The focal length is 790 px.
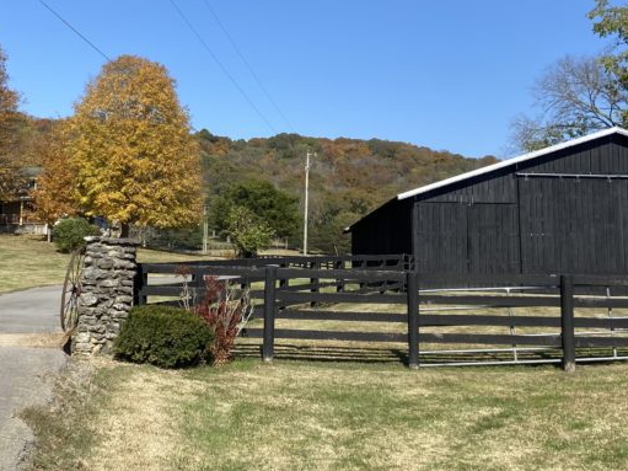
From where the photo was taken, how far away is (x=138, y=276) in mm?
11964

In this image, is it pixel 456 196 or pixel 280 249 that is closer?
pixel 456 196

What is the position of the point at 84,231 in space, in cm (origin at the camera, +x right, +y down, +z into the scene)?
(-1224, -16, 4107)

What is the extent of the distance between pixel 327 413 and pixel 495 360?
14.3 ft

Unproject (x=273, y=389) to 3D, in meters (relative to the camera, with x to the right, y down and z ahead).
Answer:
(-0.55, 1.97, 10.43)

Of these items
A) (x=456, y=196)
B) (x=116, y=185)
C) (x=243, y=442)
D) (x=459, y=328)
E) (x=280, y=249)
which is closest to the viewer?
(x=243, y=442)

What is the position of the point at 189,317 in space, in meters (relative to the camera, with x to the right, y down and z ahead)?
(-1.80, 1.18, 11.38)

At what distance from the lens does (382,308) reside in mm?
23114

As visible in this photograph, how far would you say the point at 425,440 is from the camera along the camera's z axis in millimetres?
8288

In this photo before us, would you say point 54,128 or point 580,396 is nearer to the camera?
point 580,396

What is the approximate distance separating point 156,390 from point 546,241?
56.4 feet

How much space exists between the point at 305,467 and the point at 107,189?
37720mm

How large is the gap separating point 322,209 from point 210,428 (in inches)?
2700

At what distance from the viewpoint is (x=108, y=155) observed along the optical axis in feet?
141

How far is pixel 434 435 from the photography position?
8.49 metres

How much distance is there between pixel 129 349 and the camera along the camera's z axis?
1088cm

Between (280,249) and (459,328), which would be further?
(280,249)

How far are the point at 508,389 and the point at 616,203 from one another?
15.1 meters

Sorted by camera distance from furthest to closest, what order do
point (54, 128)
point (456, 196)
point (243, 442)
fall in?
point (54, 128), point (456, 196), point (243, 442)

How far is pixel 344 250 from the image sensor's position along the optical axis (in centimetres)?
6948

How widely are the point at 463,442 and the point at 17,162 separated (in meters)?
46.2

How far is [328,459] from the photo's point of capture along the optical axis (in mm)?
7555

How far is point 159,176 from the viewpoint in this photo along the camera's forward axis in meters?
43.8
